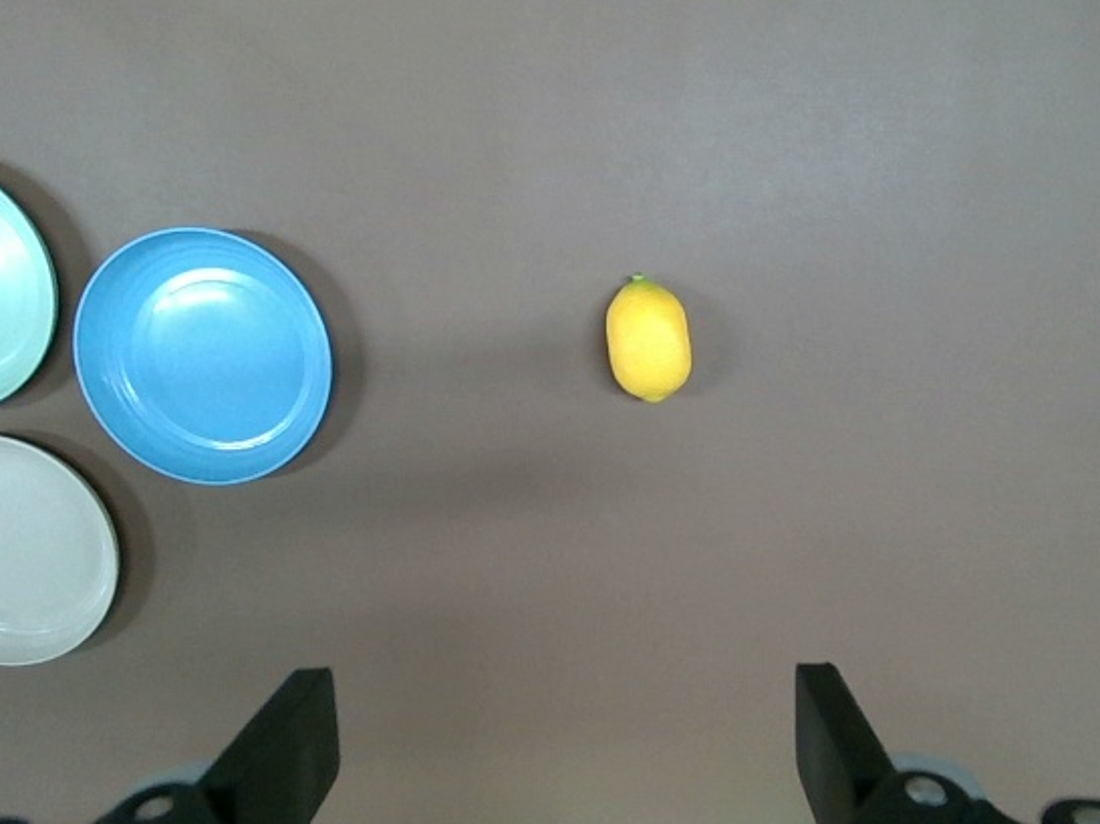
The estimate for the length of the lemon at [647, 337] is 8.7 centimeters.
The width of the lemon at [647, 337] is 5.8 centimeters.
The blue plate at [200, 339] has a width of 19.6 centimeters.
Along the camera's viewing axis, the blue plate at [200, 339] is 60.5 centimeters out.
